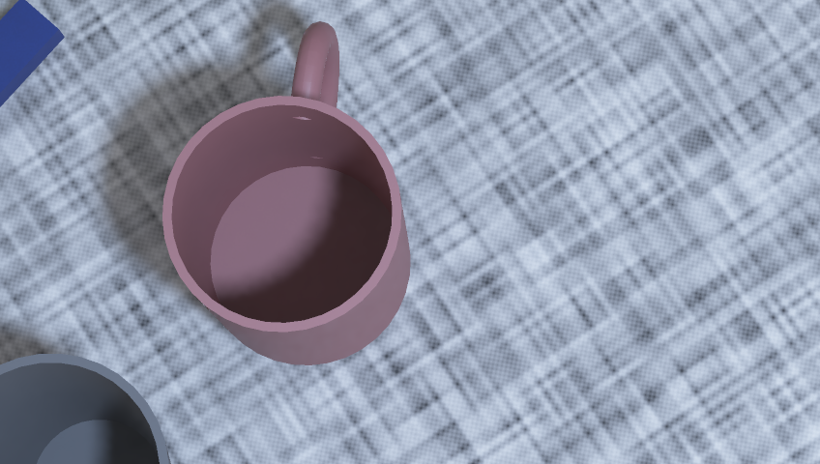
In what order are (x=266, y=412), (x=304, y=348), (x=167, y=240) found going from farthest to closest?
(x=266, y=412), (x=304, y=348), (x=167, y=240)

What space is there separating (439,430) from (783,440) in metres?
0.126

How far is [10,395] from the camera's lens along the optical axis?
2.401ft

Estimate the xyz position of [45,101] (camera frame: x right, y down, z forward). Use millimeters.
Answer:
(-137, -49, 824)

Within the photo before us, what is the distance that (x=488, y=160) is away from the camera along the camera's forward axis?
0.816m

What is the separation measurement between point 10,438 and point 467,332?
170 millimetres

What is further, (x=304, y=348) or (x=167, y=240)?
(x=304, y=348)

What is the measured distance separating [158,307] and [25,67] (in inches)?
4.05

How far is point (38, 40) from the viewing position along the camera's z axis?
2.675ft

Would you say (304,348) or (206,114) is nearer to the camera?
(304,348)

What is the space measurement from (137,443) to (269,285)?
0.246ft

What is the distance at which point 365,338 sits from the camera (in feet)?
2.577

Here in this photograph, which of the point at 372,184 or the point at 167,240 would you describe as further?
the point at 372,184

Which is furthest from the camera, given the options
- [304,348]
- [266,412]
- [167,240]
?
[266,412]

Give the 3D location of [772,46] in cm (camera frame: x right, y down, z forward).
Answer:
(13.6, -7.0, 82.0)

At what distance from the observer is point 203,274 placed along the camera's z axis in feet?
2.548

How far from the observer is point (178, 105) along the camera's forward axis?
2.698 feet

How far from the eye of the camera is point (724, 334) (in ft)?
2.636

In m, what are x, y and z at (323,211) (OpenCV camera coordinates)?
(-0.032, -0.008, 0.811)

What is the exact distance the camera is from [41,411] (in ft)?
2.511

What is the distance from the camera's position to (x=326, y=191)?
0.812 meters

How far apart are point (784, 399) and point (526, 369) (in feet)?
0.312
